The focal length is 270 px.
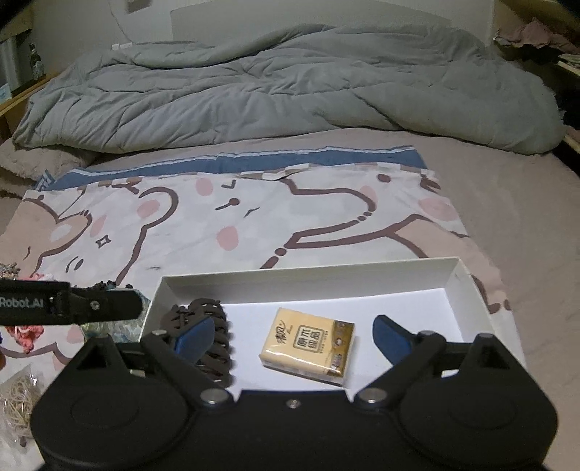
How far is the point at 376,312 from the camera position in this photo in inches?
10.54

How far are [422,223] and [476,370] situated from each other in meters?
0.31

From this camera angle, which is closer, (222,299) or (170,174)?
(222,299)

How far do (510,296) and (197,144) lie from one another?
2.291 ft

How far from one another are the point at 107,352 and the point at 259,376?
18.6 cm

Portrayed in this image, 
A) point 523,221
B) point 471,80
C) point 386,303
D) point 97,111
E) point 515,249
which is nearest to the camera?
point 386,303

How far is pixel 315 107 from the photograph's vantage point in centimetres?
57.1

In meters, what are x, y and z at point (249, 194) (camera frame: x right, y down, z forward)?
(-0.074, -0.089, 0.414)

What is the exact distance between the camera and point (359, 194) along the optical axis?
401 mm

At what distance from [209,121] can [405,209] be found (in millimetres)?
489

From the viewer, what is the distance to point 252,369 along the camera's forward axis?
0.23 m

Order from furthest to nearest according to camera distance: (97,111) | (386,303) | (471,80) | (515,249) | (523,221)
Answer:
(471,80), (97,111), (523,221), (515,249), (386,303)

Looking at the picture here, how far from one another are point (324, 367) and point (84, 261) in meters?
0.39

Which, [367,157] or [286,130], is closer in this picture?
[367,157]

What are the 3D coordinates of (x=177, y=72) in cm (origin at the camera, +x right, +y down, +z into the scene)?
(-37.5, -56.6, 65.5)

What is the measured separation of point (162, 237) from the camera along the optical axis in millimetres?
359

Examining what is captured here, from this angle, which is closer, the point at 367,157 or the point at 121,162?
the point at 367,157

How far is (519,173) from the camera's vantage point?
486mm

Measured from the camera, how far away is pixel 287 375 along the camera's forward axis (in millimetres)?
228

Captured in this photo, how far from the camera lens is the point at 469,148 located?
21.93 inches

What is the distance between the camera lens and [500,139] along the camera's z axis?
0.55 meters

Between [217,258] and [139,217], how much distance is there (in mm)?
178

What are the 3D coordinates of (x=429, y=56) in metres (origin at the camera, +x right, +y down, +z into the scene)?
(0.449, -0.659, 0.649)
